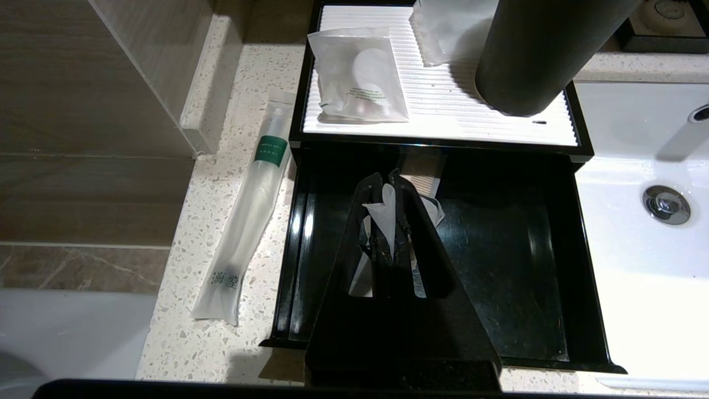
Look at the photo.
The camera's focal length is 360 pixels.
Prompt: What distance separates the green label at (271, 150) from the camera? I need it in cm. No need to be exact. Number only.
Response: 31

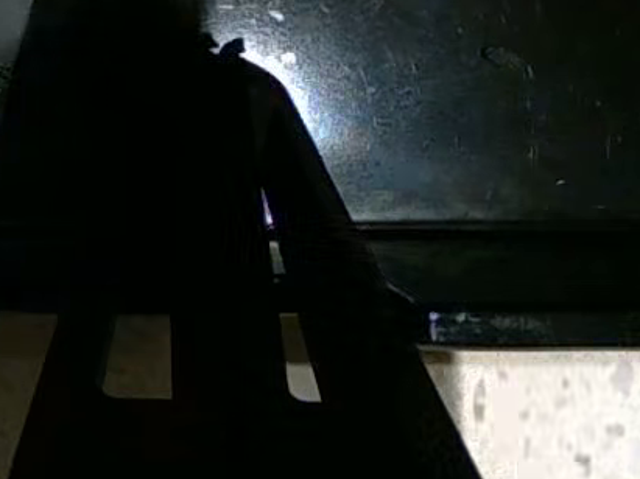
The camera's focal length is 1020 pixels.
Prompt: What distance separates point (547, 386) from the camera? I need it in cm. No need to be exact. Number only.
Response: 17

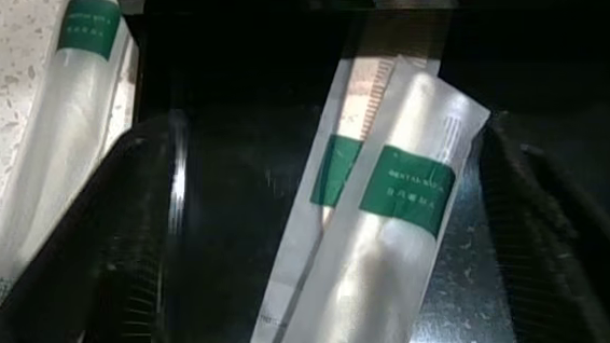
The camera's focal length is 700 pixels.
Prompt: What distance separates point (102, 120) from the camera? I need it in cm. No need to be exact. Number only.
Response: 29

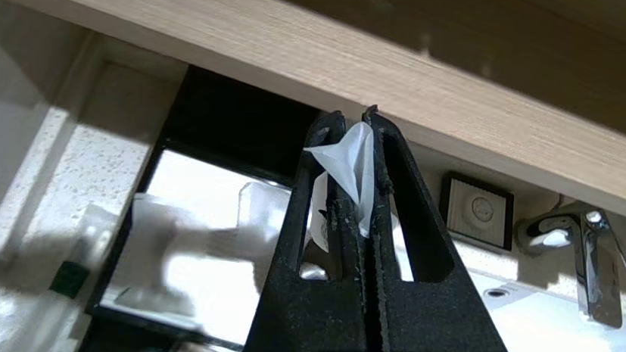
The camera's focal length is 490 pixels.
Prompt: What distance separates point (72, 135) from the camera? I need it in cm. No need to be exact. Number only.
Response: 50

